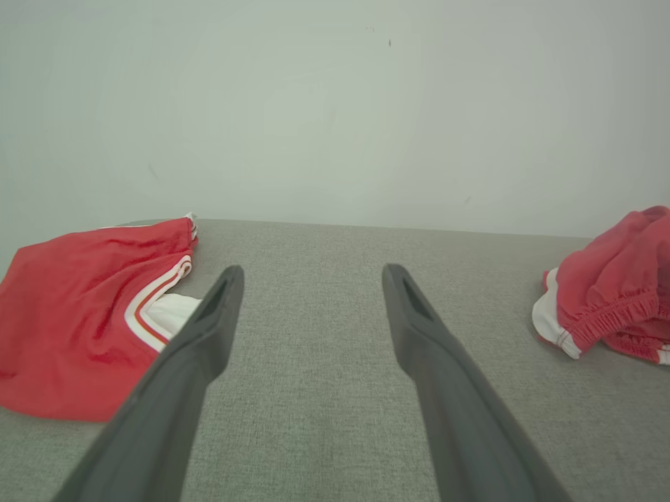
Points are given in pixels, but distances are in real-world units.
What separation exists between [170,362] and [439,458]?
0.195ft

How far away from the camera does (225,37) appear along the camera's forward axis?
54.2 centimetres

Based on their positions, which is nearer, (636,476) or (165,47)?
(636,476)

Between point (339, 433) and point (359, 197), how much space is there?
50.8 centimetres

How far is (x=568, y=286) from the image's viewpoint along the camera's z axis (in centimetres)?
28.5

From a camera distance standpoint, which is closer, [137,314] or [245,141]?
[137,314]

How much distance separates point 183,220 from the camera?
345 millimetres

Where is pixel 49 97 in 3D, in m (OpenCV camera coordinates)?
(-0.503, -0.272, 0.557)

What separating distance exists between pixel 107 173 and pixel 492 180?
2.397ft

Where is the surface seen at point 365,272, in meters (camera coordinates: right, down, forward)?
(0.033, 0.024, 0.365)

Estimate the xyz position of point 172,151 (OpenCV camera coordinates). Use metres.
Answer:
(-0.297, -0.183, 0.608)

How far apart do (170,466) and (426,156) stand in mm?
649

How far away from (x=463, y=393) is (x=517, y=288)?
1.083 ft

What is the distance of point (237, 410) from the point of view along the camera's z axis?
0.214 metres

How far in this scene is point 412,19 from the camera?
54.8 centimetres

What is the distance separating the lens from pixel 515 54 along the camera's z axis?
0.576 metres

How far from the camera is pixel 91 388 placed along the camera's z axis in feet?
0.662

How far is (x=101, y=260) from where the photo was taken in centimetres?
28.5

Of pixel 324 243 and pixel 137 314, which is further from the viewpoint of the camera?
pixel 324 243

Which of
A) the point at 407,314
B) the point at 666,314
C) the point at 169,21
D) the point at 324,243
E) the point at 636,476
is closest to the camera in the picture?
the point at 407,314

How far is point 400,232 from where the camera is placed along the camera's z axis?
481mm

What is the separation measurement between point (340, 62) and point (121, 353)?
1.768 ft

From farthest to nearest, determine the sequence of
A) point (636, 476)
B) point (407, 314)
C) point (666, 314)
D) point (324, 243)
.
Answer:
1. point (324, 243)
2. point (666, 314)
3. point (636, 476)
4. point (407, 314)
